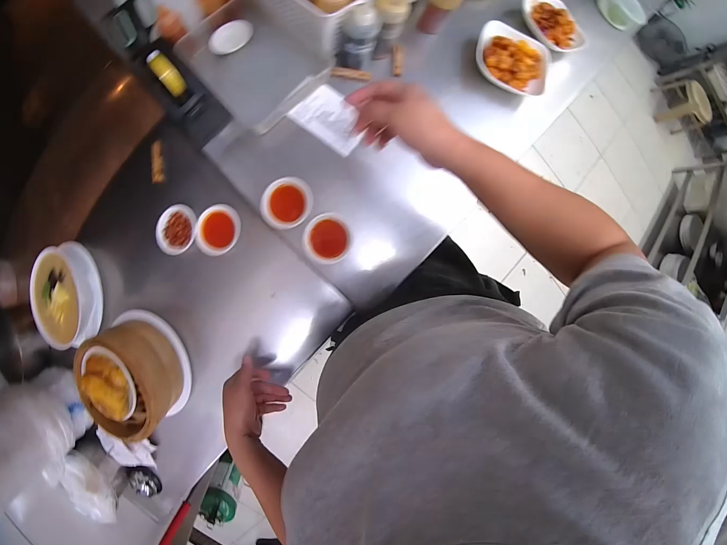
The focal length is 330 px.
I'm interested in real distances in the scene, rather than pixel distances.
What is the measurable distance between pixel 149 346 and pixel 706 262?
214.7 centimetres

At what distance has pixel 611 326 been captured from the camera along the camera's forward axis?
0.430ft

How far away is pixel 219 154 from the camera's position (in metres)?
0.473

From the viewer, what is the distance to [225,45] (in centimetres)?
43.0

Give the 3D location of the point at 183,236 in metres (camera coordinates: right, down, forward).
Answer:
(-0.292, -0.055, 0.471)

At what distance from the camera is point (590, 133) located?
4.717 ft

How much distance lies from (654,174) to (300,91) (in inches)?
89.90

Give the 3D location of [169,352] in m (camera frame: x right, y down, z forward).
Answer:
(-0.320, 0.127, 0.457)

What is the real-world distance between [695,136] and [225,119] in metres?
3.120

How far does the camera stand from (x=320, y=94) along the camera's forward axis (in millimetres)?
474

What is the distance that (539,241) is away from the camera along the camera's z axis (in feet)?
0.960

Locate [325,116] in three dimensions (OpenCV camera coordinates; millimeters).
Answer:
(-68, -249, 486)

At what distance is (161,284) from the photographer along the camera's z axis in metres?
1.357

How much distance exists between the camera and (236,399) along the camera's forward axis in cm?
41.2

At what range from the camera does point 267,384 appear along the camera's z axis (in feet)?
1.520
